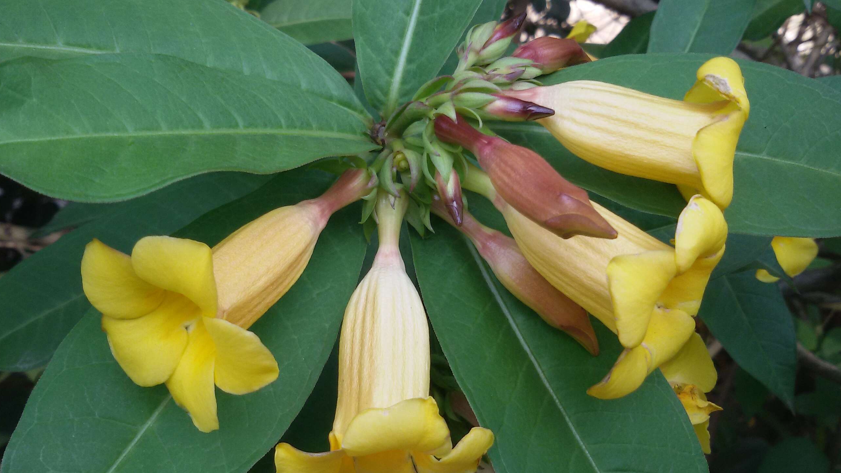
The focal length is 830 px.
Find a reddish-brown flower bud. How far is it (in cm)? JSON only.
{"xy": [528, 182], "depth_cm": 15.8}
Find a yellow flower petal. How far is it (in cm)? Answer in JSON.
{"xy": [197, 379], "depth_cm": 15.3}
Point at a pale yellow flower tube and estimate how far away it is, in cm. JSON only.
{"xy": [383, 393], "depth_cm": 15.8}
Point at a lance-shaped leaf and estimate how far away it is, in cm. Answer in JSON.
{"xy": [574, 434], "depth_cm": 17.4}
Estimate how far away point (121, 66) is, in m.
0.149
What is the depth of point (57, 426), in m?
0.161
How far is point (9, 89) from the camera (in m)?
0.138
